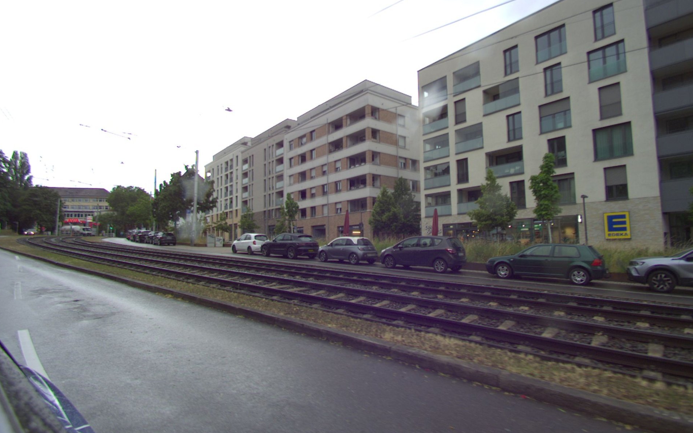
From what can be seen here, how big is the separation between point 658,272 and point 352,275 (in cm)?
963

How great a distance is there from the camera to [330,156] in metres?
51.6

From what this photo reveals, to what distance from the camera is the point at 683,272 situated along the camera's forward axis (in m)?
11.2

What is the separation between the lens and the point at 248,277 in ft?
37.8

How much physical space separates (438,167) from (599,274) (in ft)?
90.2

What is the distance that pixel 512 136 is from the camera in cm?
3147

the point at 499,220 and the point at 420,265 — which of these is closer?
the point at 420,265

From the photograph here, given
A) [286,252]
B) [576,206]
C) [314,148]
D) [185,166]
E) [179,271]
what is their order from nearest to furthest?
[179,271] < [286,252] < [576,206] < [185,166] < [314,148]

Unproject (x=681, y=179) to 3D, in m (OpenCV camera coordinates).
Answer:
(20.74, -2.23, 22.87)

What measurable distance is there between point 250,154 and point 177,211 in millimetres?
33461

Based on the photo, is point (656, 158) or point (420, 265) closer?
point (420, 265)

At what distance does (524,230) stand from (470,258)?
7035cm

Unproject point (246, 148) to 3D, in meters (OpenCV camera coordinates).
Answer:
(-21.64, -14.25, 77.91)

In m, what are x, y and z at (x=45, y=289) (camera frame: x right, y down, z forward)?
(-7.26, 1.72, 8.63)

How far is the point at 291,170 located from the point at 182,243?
22867 millimetres

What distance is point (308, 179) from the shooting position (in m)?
55.8

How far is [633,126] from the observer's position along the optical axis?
24712mm

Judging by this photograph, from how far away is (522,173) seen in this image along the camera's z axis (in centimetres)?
3028

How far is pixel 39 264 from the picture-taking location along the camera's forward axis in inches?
609

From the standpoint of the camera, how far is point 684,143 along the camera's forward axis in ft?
74.8

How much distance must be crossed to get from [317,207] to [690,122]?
1587 inches

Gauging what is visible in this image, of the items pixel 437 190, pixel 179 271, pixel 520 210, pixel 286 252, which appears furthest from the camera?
pixel 437 190

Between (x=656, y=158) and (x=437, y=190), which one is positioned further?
(x=437, y=190)
